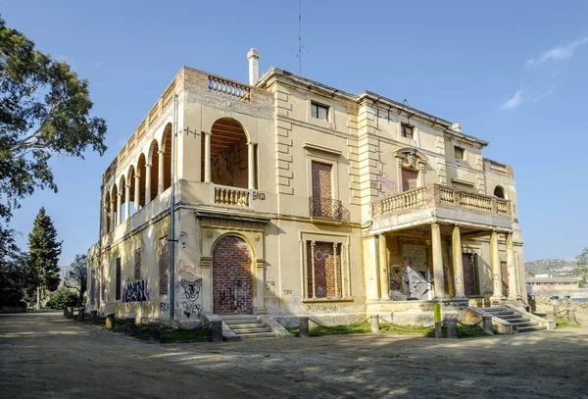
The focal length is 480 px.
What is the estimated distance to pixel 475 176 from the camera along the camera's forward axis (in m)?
30.0

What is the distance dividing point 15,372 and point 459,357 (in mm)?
9371

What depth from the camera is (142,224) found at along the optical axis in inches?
896

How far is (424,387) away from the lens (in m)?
7.54

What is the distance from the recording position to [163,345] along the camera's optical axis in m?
14.3

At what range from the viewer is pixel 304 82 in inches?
870

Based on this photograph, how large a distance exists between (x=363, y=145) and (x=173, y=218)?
10.3 m

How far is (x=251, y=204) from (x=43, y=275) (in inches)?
1904

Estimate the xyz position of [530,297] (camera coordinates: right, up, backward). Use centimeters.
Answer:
(1800, -745, -3647)

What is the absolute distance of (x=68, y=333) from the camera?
19281 mm

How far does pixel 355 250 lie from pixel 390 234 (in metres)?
1.88

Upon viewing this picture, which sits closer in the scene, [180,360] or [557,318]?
[180,360]

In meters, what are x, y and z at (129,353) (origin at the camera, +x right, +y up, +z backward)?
(-4.23, -3.96, -12.34)

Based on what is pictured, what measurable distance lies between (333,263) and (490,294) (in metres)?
11.6

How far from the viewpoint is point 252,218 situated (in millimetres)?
19250

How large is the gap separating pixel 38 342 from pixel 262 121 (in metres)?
11.9

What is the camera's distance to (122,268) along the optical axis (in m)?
26.2

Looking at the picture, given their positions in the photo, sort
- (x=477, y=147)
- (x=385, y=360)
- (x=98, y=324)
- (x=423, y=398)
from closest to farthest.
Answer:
(x=423, y=398) → (x=385, y=360) → (x=98, y=324) → (x=477, y=147)

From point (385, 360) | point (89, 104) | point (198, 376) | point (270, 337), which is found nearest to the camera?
point (198, 376)

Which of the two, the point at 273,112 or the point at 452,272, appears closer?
the point at 273,112

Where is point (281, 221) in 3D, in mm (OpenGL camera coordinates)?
(-523, -920, -20453)

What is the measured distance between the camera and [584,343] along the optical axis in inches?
539

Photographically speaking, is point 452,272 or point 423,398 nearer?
point 423,398
